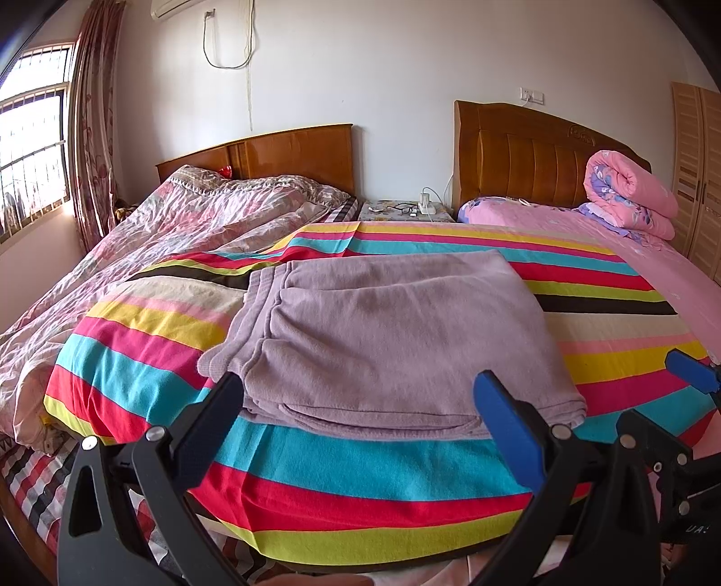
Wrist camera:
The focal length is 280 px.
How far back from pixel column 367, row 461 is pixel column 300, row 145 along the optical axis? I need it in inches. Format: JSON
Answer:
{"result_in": 51.1}
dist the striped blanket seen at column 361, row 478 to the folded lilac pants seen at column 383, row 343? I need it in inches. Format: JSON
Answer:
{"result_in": 4.5}
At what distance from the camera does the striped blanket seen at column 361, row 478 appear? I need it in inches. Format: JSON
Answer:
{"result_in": 6.9}
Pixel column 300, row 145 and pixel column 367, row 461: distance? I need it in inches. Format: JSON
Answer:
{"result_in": 67.2}
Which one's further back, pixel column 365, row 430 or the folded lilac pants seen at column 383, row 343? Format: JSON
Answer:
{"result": "folded lilac pants seen at column 383, row 343"}
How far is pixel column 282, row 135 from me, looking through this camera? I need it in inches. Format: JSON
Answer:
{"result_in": 57.3}
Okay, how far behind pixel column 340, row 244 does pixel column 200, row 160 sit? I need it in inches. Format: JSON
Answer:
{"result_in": 39.7}
